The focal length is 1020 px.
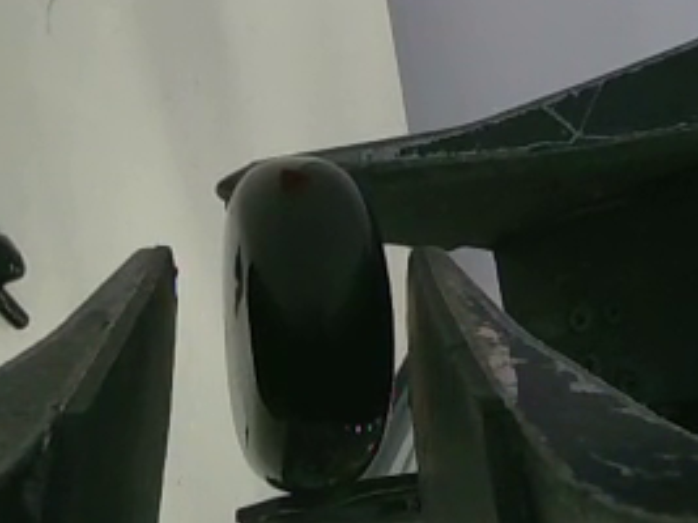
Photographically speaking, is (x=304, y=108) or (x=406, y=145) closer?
(x=406, y=145)

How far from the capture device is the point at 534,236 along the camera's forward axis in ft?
0.71

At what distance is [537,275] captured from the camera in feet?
0.70

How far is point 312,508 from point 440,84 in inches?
25.54

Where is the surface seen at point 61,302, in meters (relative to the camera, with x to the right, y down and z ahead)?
(-0.100, 0.014, 0.354)

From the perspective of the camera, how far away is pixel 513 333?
11.0 centimetres

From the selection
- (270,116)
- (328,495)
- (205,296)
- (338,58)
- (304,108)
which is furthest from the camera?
(338,58)

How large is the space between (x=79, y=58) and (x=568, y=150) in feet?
0.78

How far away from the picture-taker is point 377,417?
0.14 meters

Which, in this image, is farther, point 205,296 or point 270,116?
point 270,116

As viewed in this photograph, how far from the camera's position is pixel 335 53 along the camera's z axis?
59.7 centimetres

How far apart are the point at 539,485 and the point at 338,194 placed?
7.6cm

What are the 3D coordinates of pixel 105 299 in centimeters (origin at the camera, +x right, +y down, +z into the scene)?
(-2.8, 0.4, 11.8)

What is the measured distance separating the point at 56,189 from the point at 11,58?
0.159 ft

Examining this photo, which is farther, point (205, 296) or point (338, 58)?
point (338, 58)

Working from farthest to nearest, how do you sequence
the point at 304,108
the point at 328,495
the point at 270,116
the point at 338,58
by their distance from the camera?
the point at 338,58 > the point at 304,108 > the point at 270,116 > the point at 328,495

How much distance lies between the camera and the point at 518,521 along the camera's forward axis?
74 mm

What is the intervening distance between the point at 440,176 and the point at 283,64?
368mm

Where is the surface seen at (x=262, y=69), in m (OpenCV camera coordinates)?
(-0.043, -0.096, 0.502)

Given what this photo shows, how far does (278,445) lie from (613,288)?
0.09 metres

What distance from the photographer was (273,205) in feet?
0.46

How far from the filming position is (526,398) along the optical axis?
0.298 feet

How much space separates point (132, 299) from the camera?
4.61 inches
